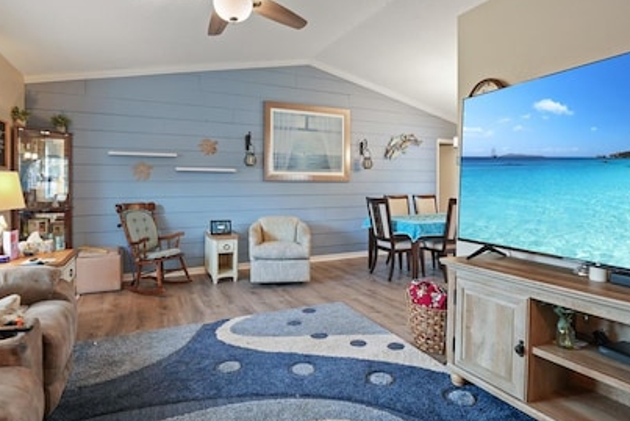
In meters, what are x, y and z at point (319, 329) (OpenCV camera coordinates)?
(0.03, 0.94, 3.15)

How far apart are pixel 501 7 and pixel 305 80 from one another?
11.1 ft

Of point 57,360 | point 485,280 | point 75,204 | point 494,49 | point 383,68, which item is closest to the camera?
point 57,360

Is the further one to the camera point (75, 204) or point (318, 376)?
point (75, 204)

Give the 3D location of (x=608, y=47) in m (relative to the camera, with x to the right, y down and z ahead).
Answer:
(1.52, -0.85, 2.01)

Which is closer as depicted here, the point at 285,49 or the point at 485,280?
the point at 485,280

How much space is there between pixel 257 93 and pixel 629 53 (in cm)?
427

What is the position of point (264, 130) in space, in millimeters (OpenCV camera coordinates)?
(-713, -1133, 5327)

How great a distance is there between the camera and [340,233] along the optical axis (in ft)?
19.9

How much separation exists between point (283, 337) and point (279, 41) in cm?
332

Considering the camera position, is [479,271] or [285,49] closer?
[479,271]

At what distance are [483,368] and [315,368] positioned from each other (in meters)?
0.98

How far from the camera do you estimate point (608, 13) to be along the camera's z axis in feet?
6.58

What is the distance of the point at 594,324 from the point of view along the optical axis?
2093 millimetres

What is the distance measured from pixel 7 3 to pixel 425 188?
600 centimetres

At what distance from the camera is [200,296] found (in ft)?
13.3

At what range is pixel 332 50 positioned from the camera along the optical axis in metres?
5.12

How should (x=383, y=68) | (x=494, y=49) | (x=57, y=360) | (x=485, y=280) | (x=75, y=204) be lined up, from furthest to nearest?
(x=383, y=68) → (x=75, y=204) → (x=494, y=49) → (x=485, y=280) → (x=57, y=360)

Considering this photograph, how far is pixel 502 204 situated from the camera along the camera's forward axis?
7.53 feet

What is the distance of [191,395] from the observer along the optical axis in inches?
86.4

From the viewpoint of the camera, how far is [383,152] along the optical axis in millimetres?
6316

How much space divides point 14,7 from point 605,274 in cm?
398

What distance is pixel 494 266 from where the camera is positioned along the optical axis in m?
2.14
